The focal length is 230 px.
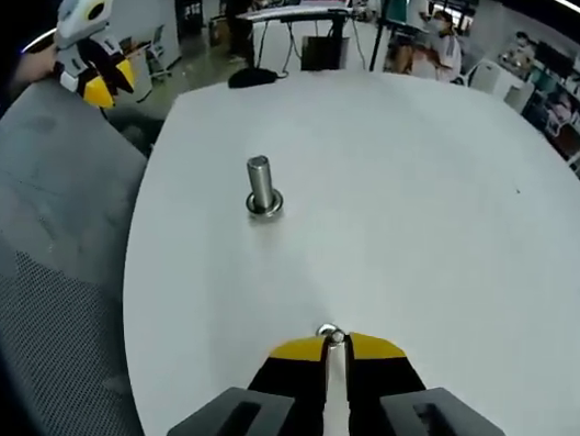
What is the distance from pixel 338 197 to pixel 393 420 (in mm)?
231

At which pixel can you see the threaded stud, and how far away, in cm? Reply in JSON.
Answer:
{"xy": [260, 182], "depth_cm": 20.4}

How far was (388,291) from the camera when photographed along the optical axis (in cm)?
18.7

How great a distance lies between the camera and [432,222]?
0.748 feet

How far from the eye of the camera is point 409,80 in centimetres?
51.4

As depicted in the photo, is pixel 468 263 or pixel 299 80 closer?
pixel 468 263

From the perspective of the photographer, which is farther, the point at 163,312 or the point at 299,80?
the point at 299,80

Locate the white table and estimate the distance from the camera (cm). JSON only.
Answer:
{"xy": [421, 211], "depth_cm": 23.8}

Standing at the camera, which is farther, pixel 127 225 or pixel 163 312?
pixel 127 225

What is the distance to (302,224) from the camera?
235 mm

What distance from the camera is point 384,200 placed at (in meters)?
0.249

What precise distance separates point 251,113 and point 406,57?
2.185 m

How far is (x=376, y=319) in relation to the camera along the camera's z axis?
0.569 feet

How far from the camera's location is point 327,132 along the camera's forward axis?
33.1cm

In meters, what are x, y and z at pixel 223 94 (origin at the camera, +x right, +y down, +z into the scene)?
(-0.156, -0.270, 0.447)

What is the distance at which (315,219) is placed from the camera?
0.780ft

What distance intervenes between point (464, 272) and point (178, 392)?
30.5cm

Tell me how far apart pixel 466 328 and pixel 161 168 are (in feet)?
1.422

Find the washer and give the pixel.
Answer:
(329, 334)

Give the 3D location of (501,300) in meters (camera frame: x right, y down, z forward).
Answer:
(0.229, 0.088, 0.162)
